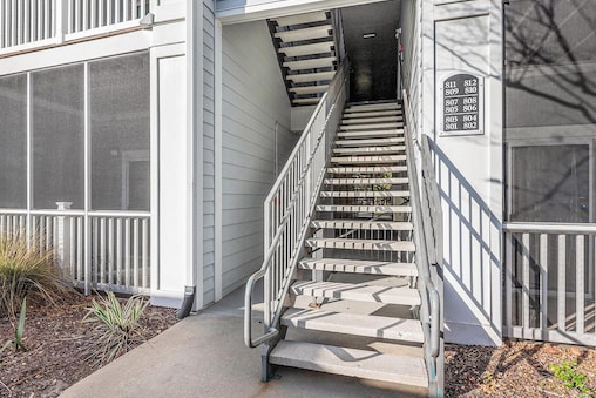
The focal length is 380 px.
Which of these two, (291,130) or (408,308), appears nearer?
(408,308)

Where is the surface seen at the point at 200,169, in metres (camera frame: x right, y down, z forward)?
(-1.08, -0.32, 4.07)

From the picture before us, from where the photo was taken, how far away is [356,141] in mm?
5773

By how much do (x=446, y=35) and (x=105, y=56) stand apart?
3.80 m

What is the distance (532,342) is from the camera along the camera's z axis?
134 inches

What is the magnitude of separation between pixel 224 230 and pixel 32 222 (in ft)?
8.66

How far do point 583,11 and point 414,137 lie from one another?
1734 millimetres

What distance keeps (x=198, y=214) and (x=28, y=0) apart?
4.21m

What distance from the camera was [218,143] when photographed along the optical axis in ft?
14.6

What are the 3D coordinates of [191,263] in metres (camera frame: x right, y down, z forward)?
(-1.13, 0.69, 3.95)

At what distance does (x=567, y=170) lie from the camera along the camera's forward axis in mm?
3428

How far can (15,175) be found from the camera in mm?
4937

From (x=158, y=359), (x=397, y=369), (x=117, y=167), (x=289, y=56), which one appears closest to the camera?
(x=397, y=369)

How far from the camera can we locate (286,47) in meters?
6.47

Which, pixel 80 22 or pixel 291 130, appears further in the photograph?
pixel 291 130

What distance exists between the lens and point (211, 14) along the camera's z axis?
4326mm

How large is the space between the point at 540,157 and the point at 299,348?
2590 mm

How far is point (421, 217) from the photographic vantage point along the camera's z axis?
10.6ft

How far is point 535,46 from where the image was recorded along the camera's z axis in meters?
3.44

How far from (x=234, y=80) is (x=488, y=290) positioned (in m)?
3.75

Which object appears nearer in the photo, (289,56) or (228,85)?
(228,85)

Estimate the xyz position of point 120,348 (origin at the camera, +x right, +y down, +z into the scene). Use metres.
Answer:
(-1.52, 1.27, 3.11)

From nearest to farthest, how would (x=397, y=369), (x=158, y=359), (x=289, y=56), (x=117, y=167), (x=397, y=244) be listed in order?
(x=397, y=369) < (x=158, y=359) < (x=397, y=244) < (x=117, y=167) < (x=289, y=56)
